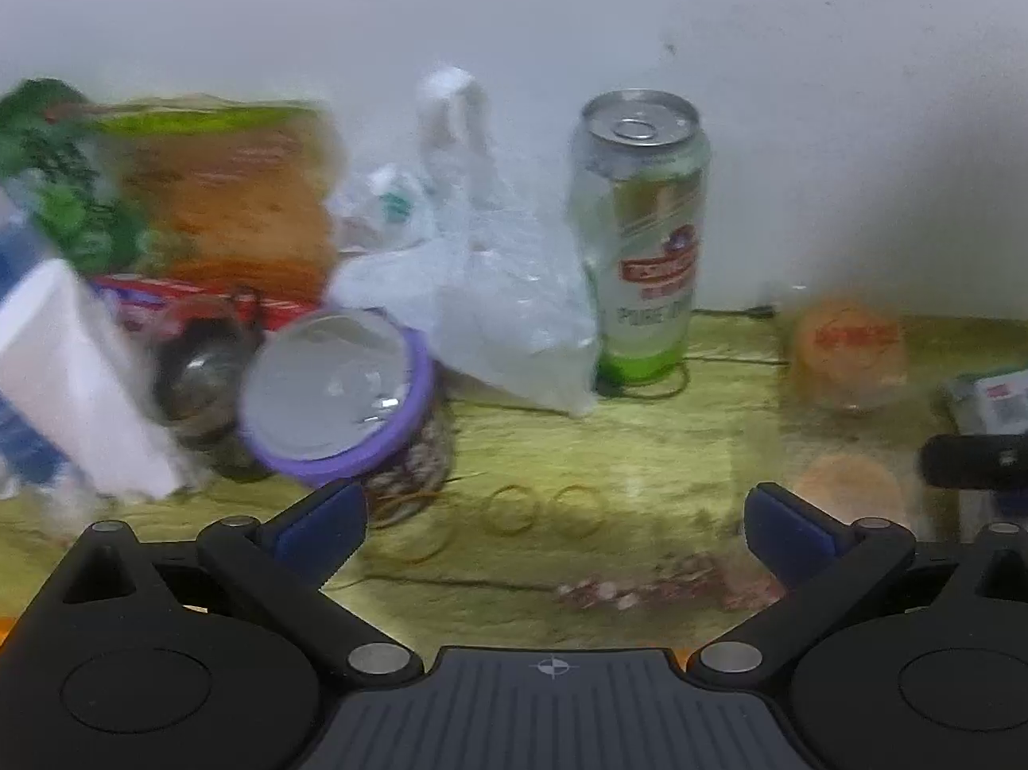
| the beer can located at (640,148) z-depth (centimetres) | 23.3 |
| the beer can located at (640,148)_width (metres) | 0.057 |
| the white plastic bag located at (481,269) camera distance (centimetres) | 24.9 |
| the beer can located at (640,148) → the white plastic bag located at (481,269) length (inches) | 3.3 |
